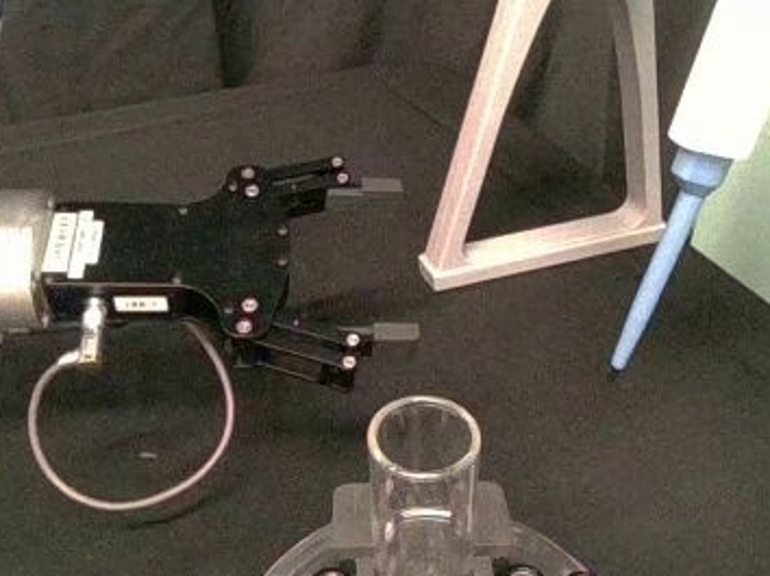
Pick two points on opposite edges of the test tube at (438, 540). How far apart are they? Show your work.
Physical size ≈ 1.6 cm
Edge pixels: (375, 540), (473, 540)
Size in the image = 473 − 375 = 98 px
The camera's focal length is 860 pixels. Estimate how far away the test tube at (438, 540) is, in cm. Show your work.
Distance from the camera = focal length × physical size ÷ size in the image = 860 × 1.6 ÷ 98 = 14.0 cm
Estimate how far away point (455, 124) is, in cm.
70.6
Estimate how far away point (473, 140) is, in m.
0.47
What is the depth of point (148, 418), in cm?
42.2
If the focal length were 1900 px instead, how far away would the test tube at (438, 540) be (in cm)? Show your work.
Distance from the camera = focal length × physical size ÷ size in the image = 1900 × 1.6 ÷ 98 = 31.0 cm
